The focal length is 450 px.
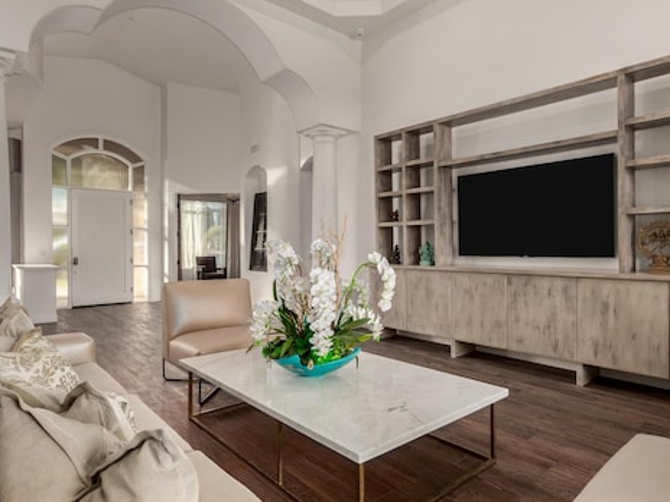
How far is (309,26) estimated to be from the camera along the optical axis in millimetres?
5213

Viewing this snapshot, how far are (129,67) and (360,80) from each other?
521cm

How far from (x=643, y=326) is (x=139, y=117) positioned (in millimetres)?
9072

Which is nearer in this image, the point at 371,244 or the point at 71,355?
the point at 71,355

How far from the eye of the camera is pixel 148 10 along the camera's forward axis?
636 centimetres

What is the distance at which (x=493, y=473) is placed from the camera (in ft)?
7.09

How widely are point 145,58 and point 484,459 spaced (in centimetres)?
838

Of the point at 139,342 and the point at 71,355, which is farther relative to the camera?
the point at 139,342

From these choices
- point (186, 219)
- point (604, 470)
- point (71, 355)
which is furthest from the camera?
point (186, 219)

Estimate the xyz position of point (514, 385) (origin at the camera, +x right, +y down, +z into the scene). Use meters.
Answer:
(1.41, 1.05, 3.47)

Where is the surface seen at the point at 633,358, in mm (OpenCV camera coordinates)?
(2100, 755, 3093)

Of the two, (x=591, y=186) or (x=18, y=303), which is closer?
(x=18, y=303)

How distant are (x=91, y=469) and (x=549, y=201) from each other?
3.90 m

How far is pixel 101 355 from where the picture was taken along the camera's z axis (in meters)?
4.67

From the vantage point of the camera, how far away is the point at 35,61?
6095 mm

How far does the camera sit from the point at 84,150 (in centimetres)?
856

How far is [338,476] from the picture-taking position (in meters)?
2.18

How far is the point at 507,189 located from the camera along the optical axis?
4.16 m

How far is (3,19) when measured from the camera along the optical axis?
3389mm

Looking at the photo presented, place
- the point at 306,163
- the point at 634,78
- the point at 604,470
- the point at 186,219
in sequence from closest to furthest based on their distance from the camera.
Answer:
1. the point at 604,470
2. the point at 634,78
3. the point at 306,163
4. the point at 186,219

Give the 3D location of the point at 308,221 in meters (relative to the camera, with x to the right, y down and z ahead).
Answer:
(-0.44, -0.50, 7.65)

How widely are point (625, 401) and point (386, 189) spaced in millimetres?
3172

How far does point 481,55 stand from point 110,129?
282 inches
